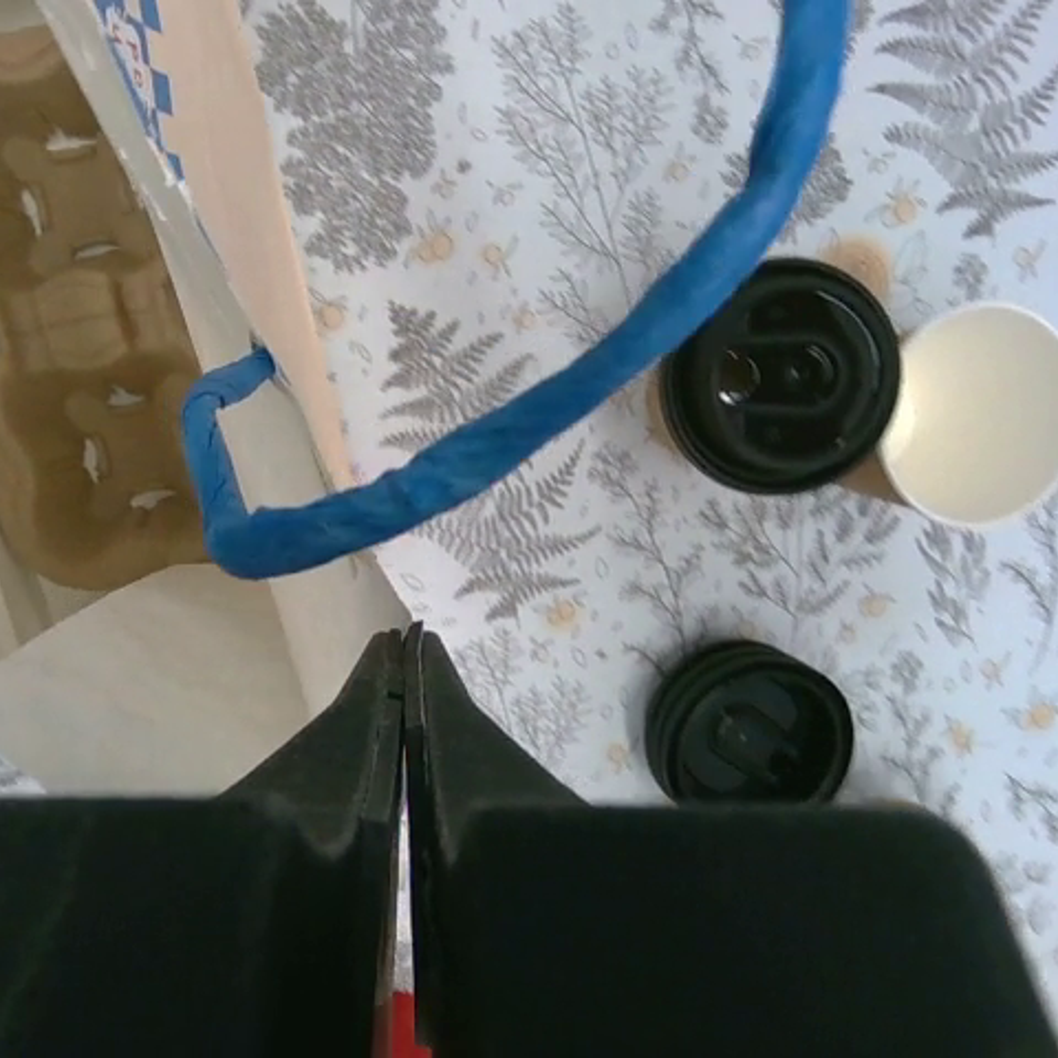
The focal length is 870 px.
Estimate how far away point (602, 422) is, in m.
0.415
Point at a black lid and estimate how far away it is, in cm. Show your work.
Pixel: (783, 386)
Edge pixels: (704, 469), (874, 299)
Apparent size = sqrt((874 - 704)^2 + (469 - 299)^2) = 240 px
Real size ≈ 8.5 cm
Depth = focal length * real size / apparent size = 870 * 8.5 / 240 = 30.8 cm
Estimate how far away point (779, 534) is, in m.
0.429
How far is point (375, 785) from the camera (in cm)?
8.4
